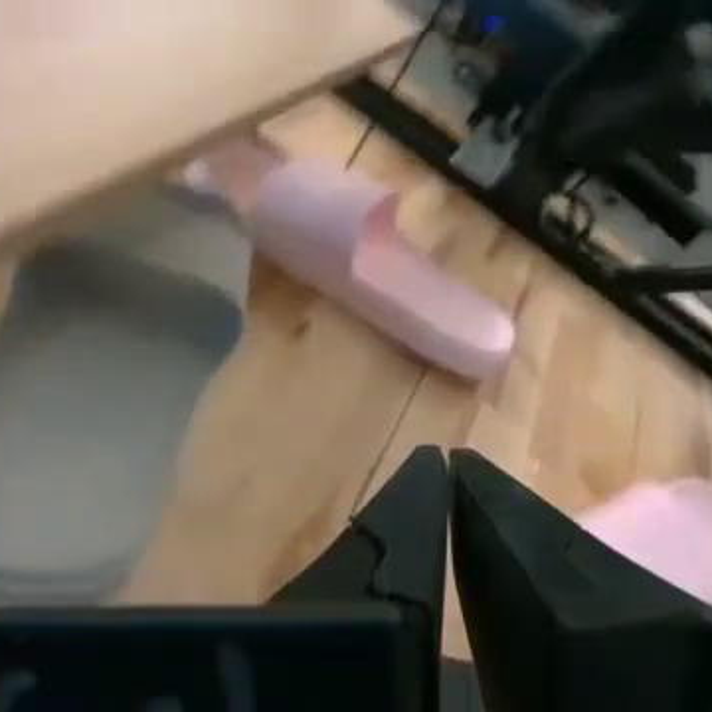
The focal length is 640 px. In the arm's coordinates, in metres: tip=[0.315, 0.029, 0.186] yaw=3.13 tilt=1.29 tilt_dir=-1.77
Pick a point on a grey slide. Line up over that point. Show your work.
Grey slide: pixel (68, 428)
Going straight down, the gripper lands: below the picture
Offset right in the picture ~ -0.069 m
Offset up in the picture ~ 0.123 m
Picture right, in the arm's axes = (cos(yaw), sin(yaw)) = (cos(3.13), sin(3.13)) = (-1.000, 0.012)
Picture up, in the arm's axes = (-sin(yaw), cos(yaw)) = (-0.012, -1.000)
Move = offset right * picture right + offset up * picture up = -0.069 * (-1.000, 0.012) + 0.123 * (-0.012, -1.000) = (0.068, -0.124) m
Goal = tip + move = (0.315, 0.029) + (0.068, -0.124) = (0.383, -0.095) m
Length of the move = sqrt(0.068**2 + (-0.124)**2) = 0.141 m
Lined up to begin with (within 0.02 m)? 0.141 >= 0.02, so no
